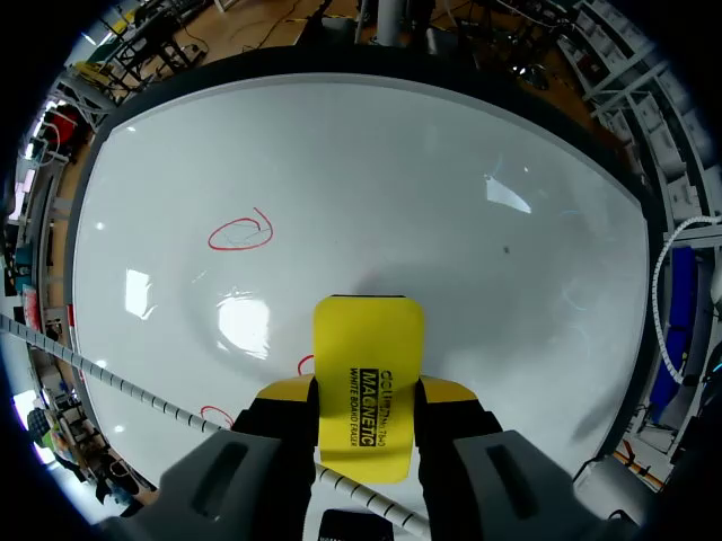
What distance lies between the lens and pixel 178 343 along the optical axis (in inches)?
5.88

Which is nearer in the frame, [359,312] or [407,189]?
[359,312]

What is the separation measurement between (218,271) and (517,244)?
0.224m

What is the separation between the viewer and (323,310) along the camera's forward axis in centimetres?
9.8

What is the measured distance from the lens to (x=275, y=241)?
5.96 inches

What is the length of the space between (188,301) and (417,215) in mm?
186

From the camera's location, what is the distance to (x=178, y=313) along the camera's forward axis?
0.150m

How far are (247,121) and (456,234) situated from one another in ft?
0.633

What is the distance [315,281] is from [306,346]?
0.146 ft

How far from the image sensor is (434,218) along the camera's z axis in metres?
0.153

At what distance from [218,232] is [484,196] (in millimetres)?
200

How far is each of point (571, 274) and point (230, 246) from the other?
0.281 meters

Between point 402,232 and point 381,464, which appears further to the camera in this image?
point 402,232

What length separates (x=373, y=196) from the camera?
152mm

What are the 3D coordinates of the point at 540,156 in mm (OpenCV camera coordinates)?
(160, -111, 154)

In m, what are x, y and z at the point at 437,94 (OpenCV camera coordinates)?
(0.060, -0.156, 0.154)

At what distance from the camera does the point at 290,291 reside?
0.496 ft

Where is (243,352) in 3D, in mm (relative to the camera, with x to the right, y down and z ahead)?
(-90, 55, 150)

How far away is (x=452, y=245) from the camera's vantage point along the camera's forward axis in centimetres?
15.3

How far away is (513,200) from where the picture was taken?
15.4cm
